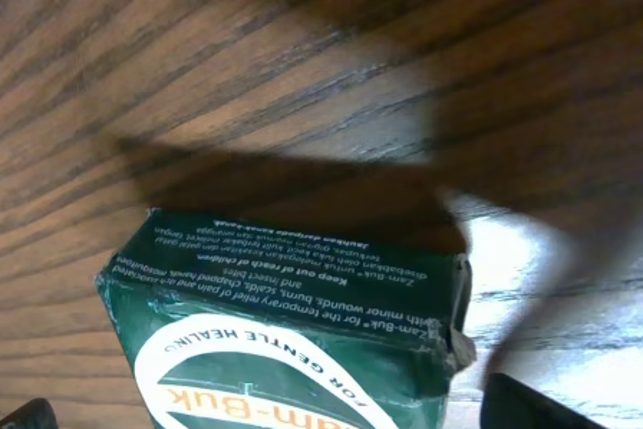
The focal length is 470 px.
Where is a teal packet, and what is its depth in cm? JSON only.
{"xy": [296, 346], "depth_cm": 7.3}
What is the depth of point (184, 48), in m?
0.077
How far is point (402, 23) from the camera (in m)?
0.064
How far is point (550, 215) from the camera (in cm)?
7.3
